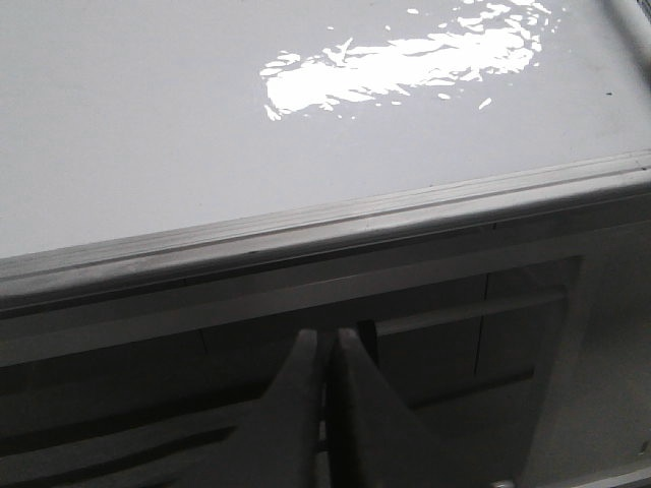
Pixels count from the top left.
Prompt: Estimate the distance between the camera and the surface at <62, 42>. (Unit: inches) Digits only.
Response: 9.9

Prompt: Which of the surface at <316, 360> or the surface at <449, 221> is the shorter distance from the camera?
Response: surface at <316, 360>

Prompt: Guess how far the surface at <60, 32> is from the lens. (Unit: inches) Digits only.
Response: 9.9

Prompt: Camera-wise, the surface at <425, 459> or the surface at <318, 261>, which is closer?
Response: surface at <425, 459>

